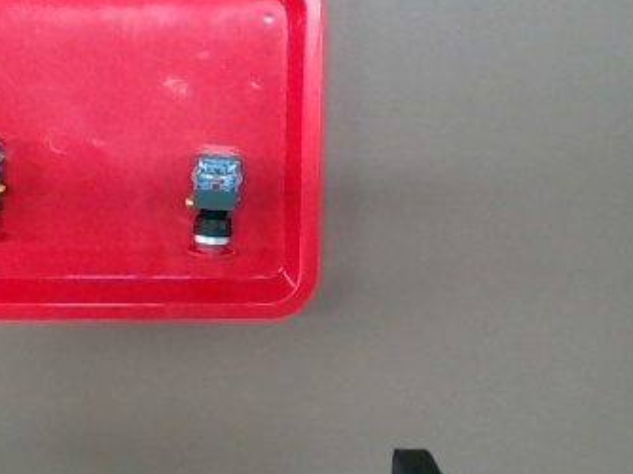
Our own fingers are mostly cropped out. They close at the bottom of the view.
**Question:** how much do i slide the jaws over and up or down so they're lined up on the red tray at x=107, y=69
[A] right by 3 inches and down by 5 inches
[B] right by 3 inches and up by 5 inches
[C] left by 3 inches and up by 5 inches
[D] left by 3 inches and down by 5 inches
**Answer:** [C] left by 3 inches and up by 5 inches

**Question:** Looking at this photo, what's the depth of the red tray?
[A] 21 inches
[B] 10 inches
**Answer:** [A] 21 inches

